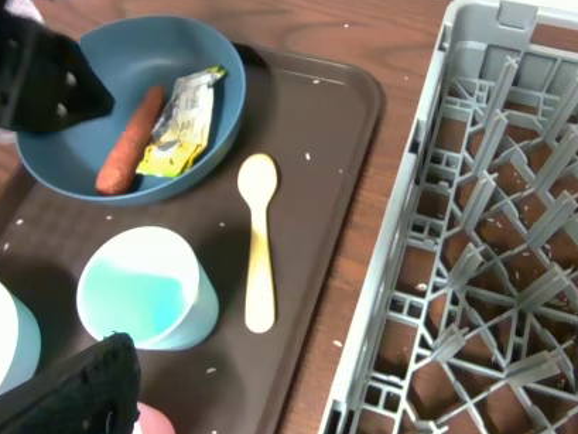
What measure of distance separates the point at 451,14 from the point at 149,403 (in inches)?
14.64

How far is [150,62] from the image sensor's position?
0.48 meters

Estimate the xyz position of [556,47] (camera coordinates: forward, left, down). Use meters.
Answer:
(0.356, -0.225, -0.143)

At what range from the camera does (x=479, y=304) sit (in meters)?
0.33

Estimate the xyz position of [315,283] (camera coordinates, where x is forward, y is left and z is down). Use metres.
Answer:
(0.366, -0.022, 0.052)

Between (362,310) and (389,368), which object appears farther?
(389,368)

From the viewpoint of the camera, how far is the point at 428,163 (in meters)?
0.38

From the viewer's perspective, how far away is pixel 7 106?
27.9 centimetres

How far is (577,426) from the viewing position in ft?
0.97

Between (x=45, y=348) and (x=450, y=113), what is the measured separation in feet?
1.28

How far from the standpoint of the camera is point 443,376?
32.1cm

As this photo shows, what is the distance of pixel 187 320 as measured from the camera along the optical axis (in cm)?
30.0

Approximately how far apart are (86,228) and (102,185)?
0.155ft

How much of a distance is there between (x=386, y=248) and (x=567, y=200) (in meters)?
0.12

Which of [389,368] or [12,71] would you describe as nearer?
[12,71]

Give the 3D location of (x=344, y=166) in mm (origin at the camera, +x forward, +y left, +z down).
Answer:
(410, -50, -46)

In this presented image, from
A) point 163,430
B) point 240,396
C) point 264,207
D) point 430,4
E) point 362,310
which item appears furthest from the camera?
point 430,4

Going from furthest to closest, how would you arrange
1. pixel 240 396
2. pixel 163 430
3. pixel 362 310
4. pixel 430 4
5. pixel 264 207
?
1. pixel 430 4
2. pixel 264 207
3. pixel 240 396
4. pixel 163 430
5. pixel 362 310

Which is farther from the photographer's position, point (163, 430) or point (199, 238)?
point (199, 238)

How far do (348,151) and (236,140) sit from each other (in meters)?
0.11

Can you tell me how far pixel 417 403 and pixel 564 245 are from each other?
17.4 centimetres

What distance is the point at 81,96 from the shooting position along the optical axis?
334 millimetres

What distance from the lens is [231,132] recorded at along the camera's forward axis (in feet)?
1.28
